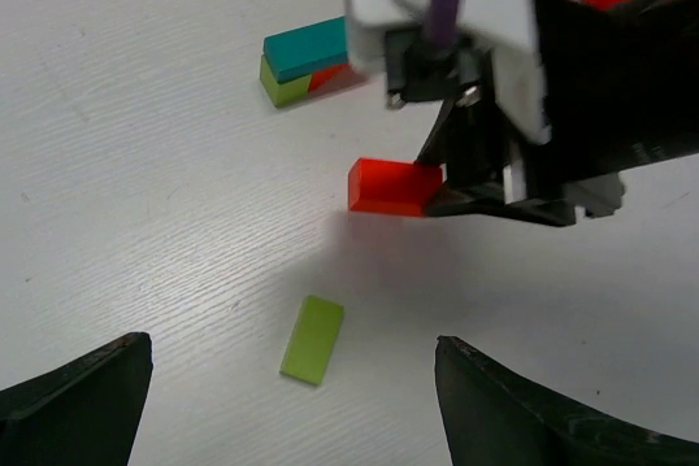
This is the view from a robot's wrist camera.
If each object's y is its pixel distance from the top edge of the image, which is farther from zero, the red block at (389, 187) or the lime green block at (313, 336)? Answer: The lime green block
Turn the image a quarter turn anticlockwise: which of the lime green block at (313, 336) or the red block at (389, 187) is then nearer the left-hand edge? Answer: The red block
